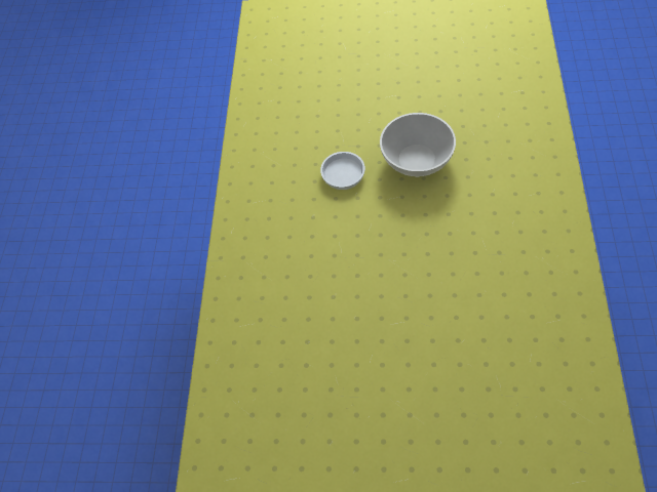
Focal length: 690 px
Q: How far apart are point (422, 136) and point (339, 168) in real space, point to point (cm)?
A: approximately 15.2 cm
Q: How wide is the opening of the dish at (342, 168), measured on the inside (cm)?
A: approximately 6.8 cm
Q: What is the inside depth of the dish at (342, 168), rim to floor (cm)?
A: approximately 1.1 cm
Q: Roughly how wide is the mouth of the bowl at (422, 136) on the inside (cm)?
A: approximately 11.6 cm
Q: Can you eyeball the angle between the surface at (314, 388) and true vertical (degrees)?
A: approximately 90°
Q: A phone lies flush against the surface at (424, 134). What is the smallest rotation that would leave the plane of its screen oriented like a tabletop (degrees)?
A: approximately 48°
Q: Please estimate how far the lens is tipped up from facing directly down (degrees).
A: approximately 31°
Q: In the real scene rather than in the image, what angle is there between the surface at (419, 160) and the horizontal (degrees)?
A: approximately 0°
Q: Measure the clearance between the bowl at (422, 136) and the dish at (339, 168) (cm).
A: approximately 3.6 cm
